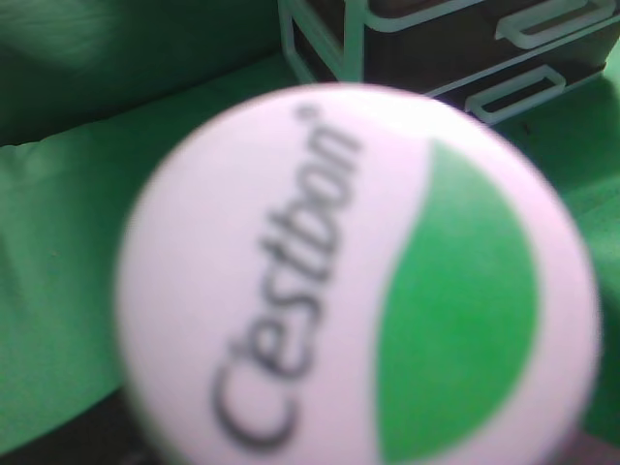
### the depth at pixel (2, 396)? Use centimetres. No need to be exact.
39

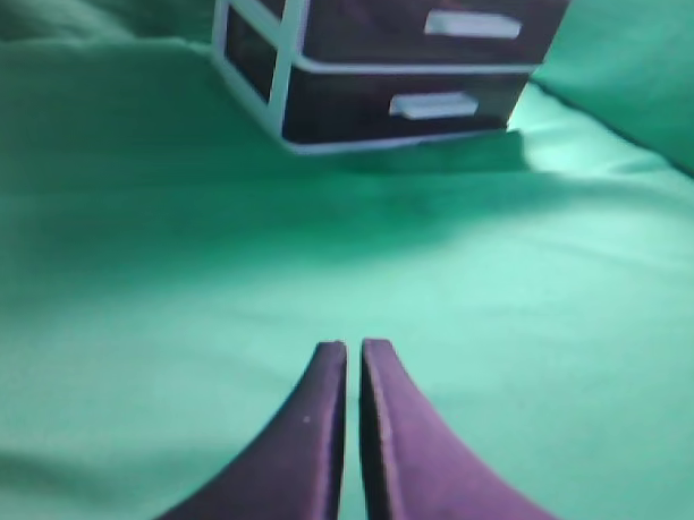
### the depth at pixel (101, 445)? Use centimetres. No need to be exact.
30

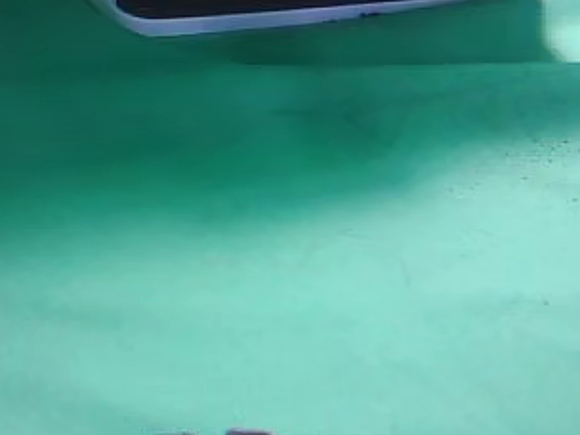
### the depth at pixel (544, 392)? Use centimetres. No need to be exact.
43

